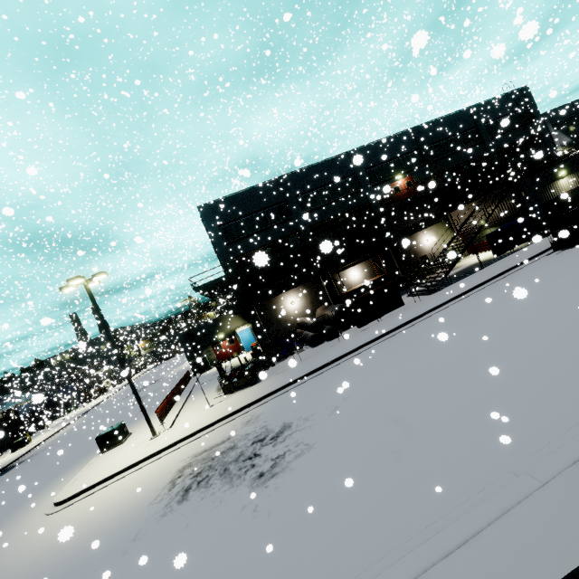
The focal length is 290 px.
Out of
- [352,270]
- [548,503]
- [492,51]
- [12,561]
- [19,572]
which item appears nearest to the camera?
[492,51]

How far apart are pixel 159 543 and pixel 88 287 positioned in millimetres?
13777

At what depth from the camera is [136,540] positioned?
870cm

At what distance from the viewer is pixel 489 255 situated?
26.4 metres

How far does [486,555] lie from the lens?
4.27 m

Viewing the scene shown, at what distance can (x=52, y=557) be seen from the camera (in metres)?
9.77

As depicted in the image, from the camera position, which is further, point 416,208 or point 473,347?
point 416,208

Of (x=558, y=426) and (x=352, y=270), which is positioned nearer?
(x=558, y=426)

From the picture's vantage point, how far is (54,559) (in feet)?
31.6

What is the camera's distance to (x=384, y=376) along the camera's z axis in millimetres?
12070

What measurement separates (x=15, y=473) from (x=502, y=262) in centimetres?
4308

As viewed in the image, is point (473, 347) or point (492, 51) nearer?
point (492, 51)

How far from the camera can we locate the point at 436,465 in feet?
21.6

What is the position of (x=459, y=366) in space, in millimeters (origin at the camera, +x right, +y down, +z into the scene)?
(6020, 2745, 10273)

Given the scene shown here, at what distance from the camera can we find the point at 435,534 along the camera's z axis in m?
4.85

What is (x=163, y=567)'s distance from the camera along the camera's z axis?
718 centimetres

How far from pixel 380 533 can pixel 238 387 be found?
1452 centimetres

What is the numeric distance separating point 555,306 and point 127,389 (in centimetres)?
5980

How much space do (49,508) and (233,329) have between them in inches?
863

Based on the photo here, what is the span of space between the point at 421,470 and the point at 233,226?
967 inches

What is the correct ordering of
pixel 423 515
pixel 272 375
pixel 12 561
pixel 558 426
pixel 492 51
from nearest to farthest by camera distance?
pixel 492 51 → pixel 423 515 → pixel 558 426 → pixel 12 561 → pixel 272 375

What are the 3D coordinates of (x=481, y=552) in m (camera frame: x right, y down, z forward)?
(2.88, 3.94, 4.34)

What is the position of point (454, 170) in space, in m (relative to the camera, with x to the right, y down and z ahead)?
(18.22, -13.13, 31.95)
